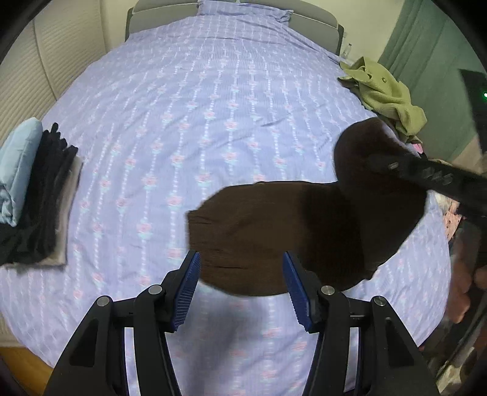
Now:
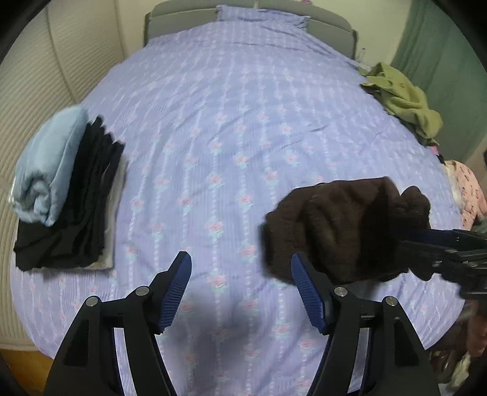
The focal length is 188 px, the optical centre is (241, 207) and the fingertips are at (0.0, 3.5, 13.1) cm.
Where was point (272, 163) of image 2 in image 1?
[208, 161]
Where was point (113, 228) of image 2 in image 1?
[65, 227]
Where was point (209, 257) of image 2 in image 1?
[140, 258]
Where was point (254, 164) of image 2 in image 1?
[190, 164]
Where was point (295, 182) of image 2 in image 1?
[231, 181]
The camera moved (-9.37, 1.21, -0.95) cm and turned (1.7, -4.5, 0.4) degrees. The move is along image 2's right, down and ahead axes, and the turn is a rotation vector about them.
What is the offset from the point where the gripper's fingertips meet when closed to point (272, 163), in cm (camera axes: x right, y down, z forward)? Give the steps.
In image 1: (208, 161)
Lens distortion: small
With the camera's turn undone = (208, 161) rotated by (-1.7, 4.5, -0.4) degrees = (223, 168)
Shift in x = 223 − 272 = -49 px
Pixels from centre = 223 − 241 = -18 px
Depth = (focal length × move right − pixels from centre × move ahead) ÷ shift = (188 × (-9.37) − (-18) × (-0.95)) ÷ (-49) = (-1761.56 − 17.1) ÷ (-49) = -1778.66 ÷ (-49) = 36.3 cm
Right of the camera ≈ 6.2 cm
Down from the camera ≈ -8.7 cm
Offset = (right, down, depth) − fingertips = (6.2, -8.7, 36.3) − (0.0, 3.5, 13.1) = (6.2, -12.2, 23.2) cm
Is that point where the fingertips would close? no
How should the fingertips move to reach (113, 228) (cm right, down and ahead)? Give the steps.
In image 1: (65, 227)
Lens distortion: too large to triangulate
Depth ≈ 27.6 cm
Right of the camera ≈ -22.8 cm
Down from the camera ≈ 3.9 cm
Offset = (right, down, depth) − fingertips = (-22.8, 3.9, 27.6) − (0.0, 3.5, 13.1) = (-22.8, 0.4, 14.5) cm
Is that point where the fingertips would close? no
